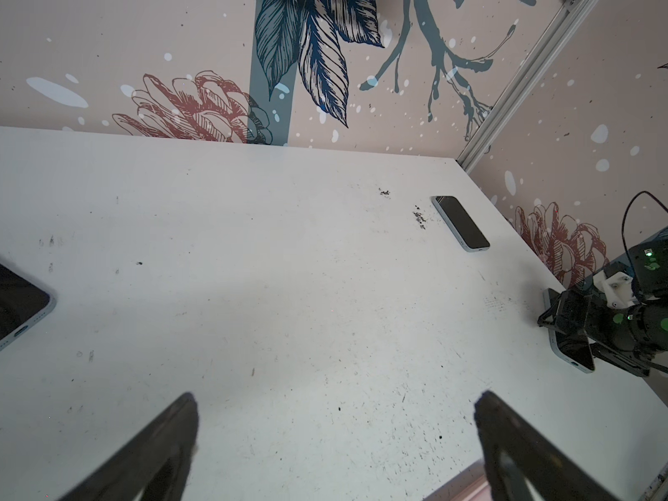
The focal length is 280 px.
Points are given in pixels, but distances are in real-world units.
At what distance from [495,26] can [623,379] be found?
0.690 m

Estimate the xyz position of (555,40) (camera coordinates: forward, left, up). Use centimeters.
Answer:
(62.6, -50.3, 44.4)

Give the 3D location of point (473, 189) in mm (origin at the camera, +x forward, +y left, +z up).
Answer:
(762, -380, 156)

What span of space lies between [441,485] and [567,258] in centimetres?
60.1

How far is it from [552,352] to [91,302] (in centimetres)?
67.7

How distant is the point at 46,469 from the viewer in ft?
0.759

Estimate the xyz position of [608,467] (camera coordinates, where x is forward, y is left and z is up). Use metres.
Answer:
(0.391, -0.376, -0.278)

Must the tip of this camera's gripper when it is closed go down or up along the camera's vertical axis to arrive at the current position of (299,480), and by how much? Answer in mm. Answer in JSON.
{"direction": "down", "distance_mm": 159}

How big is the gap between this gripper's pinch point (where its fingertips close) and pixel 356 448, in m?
0.262

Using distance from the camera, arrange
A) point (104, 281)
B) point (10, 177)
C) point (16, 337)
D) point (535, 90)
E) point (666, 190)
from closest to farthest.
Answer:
point (16, 337), point (104, 281), point (10, 177), point (666, 190), point (535, 90)

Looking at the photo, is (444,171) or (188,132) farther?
(444,171)

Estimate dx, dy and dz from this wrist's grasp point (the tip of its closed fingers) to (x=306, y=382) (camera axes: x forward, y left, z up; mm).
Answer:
(237, 32, -94)

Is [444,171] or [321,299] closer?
[321,299]

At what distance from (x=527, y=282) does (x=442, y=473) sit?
0.427 meters

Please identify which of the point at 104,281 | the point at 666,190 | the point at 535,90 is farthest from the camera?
the point at 535,90

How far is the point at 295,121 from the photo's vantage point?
594 millimetres

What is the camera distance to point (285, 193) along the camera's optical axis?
51.7 centimetres

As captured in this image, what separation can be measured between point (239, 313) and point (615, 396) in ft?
2.028

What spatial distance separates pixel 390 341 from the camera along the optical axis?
40.1cm

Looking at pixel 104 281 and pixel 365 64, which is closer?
pixel 104 281

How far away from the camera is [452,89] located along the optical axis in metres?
0.678

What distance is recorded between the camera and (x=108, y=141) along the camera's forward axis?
18.07 inches

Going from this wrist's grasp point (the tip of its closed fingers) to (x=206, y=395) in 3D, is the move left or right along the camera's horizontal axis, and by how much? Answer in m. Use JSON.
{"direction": "left", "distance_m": 0.131}

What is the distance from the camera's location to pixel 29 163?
1.276ft

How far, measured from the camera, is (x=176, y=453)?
0.275 ft

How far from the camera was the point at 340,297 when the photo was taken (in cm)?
41.9

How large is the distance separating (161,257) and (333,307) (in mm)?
236
